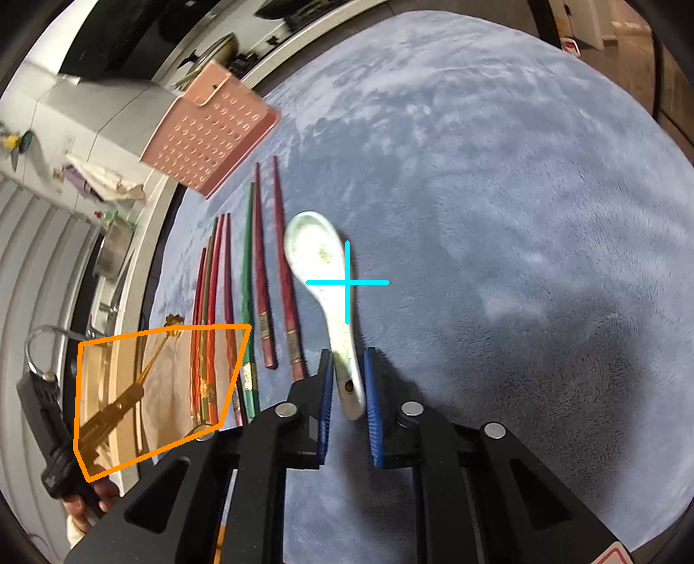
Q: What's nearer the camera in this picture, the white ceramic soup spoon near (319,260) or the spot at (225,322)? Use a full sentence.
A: Of the white ceramic soup spoon near (319,260) and the spot at (225,322), the lower depth value goes to the white ceramic soup spoon near (319,260).
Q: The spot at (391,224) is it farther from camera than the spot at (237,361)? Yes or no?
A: No.
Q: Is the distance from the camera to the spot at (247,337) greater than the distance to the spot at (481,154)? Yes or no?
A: Yes.
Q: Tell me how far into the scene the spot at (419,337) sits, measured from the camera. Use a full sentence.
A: The spot at (419,337) sits 113 millimetres from the camera.
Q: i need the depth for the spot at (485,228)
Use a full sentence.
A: Looking through the camera, the spot at (485,228) is about 108 millimetres away.
